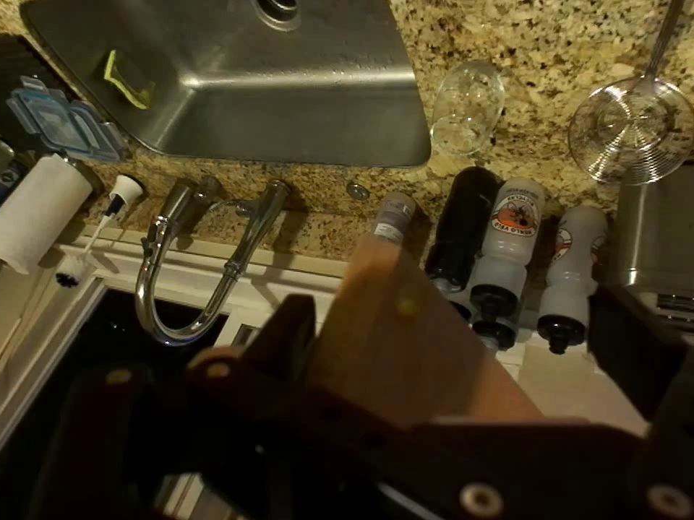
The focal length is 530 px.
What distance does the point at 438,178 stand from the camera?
91.8 centimetres

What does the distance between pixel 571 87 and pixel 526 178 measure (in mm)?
189

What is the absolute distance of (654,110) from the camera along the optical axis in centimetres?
64.5

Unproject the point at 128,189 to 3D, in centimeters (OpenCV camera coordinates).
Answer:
(-54.4, -17.6, 132.5)

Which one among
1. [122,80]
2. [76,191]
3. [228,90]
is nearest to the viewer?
[122,80]

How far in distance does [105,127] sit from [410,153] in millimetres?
674

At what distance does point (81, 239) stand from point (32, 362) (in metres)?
0.326

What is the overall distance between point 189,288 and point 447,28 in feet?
2.692

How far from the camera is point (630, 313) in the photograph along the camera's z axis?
0.138 m

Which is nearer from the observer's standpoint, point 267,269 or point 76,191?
point 267,269

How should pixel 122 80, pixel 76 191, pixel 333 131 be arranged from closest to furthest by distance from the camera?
pixel 333 131 → pixel 122 80 → pixel 76 191

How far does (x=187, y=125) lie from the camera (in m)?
1.251

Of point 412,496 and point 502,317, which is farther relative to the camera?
point 502,317

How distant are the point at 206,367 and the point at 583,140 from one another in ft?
2.374

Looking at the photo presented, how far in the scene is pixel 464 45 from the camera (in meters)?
0.672

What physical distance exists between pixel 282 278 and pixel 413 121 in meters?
0.415

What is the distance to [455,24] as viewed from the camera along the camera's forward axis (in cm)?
65.4

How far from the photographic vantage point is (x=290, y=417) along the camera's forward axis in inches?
3.71

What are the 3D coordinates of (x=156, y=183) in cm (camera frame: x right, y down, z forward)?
(-47.8, -19.2, 133.5)

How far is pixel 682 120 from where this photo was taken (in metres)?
0.647

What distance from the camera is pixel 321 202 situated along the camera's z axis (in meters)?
1.127

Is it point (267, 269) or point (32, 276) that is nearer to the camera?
point (267, 269)

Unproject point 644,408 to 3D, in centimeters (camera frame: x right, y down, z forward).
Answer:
(7.6, 3.8, 13.4)
